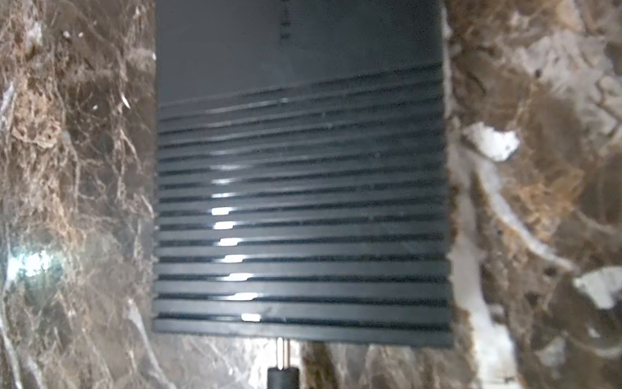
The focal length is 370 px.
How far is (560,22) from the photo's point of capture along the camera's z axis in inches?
3.81

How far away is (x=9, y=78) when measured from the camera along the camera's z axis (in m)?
0.139

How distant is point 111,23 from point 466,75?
0.114m

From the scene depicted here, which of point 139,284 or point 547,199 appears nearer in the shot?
point 547,199

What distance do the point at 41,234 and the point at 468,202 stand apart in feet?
0.460

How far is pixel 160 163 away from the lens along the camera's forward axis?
0.091 m

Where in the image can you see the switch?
(301,159)

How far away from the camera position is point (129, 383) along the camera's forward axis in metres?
0.112

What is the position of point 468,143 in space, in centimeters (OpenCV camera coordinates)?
(3.9, -1.1, 9.8)

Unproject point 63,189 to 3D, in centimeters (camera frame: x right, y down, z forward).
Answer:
(-8.8, -0.1, 12.7)

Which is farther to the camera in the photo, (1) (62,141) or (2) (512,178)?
(1) (62,141)

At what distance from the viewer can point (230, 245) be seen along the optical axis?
81mm

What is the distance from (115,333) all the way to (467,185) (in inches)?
4.48

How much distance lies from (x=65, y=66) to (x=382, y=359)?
14.0 centimetres

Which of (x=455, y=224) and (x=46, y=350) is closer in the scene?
(x=455, y=224)

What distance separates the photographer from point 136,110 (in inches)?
4.84

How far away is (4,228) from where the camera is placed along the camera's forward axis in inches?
5.20

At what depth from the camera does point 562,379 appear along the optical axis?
8.7cm
